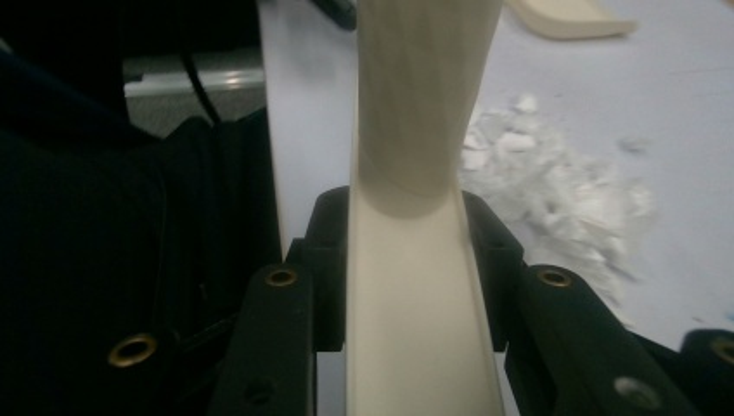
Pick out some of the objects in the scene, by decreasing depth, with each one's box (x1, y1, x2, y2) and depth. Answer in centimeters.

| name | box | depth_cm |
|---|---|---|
| crumpled white paper | [459, 94, 656, 324] | 22.6 |
| beige plastic tray | [346, 0, 502, 416] | 8.9 |
| black plastic object | [505, 265, 698, 416] | 6.7 |
| black plastic object | [208, 263, 315, 416] | 6.4 |

